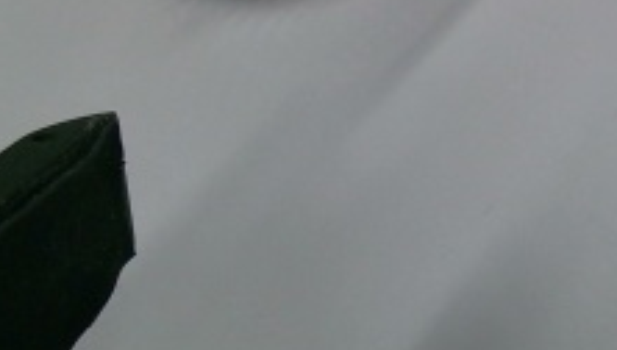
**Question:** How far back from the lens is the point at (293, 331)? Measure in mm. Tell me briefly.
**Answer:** Roughly 170 mm.

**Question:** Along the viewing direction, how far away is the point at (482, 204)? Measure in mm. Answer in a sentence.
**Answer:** Its depth is about 179 mm.

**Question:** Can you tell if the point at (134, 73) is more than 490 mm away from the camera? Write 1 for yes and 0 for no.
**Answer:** 0

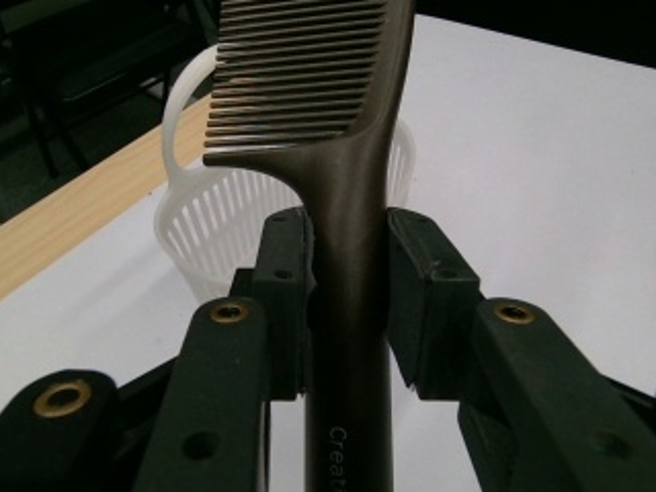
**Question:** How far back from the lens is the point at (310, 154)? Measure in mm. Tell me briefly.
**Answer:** Roughly 93 mm.

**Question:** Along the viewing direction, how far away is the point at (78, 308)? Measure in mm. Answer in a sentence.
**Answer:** Its depth is about 279 mm.

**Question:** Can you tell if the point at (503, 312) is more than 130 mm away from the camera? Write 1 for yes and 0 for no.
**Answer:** 0

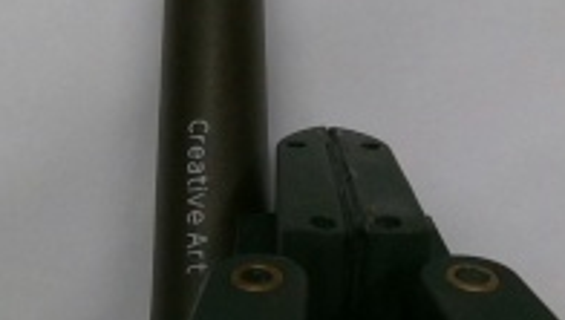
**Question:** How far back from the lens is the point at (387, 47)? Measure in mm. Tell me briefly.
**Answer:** Roughly 127 mm.

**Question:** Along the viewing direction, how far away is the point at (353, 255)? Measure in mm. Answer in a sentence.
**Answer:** Its depth is about 76 mm.

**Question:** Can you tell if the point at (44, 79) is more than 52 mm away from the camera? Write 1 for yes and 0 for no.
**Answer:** 1

